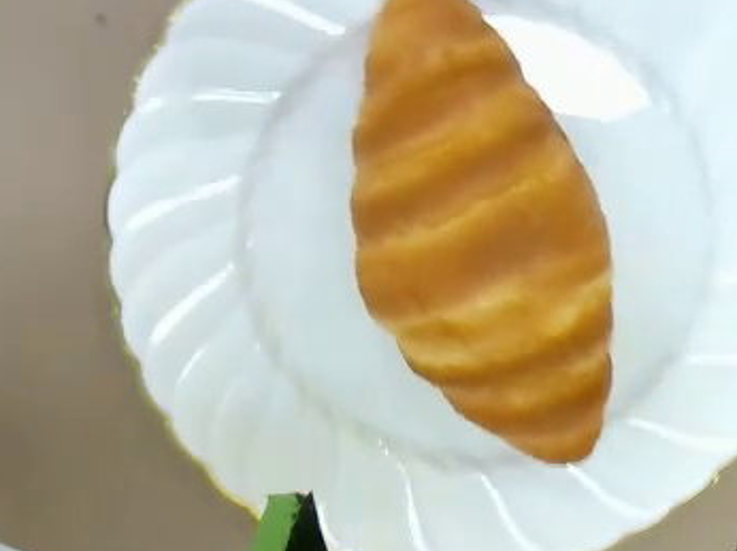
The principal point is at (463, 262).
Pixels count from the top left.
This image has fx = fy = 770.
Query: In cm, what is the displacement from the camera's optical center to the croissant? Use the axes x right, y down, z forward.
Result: (0.3, -1.2, 19.1)
